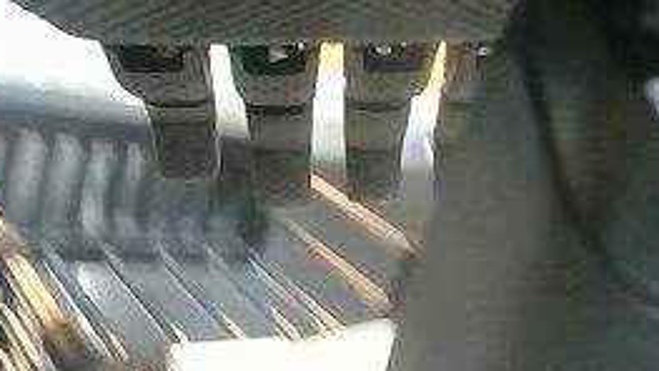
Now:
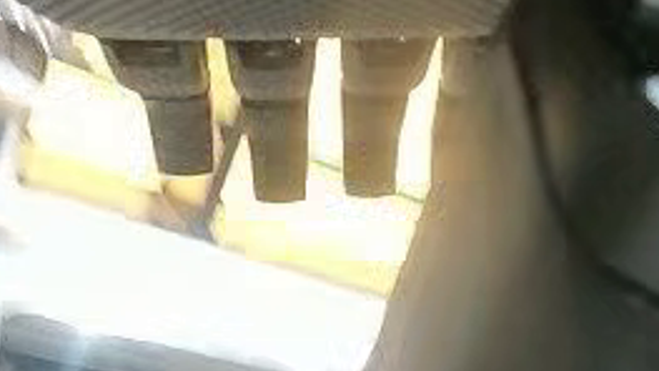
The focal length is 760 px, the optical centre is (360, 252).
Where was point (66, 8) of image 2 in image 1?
on the gripper
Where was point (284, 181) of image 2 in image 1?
on the gripper
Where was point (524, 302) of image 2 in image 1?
on the gripper
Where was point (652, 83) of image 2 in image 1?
on the gripper
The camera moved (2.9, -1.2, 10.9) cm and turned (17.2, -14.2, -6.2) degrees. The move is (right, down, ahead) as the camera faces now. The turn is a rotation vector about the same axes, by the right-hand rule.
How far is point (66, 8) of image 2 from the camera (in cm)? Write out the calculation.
Same point in image 1: it moves with the camera, so can't triangulate
Depth by eye ~ 7.3 cm
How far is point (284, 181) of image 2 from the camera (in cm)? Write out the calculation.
Same point in image 1: it moves with the camera, so can't triangulate
Depth by eye ~ 15.4 cm
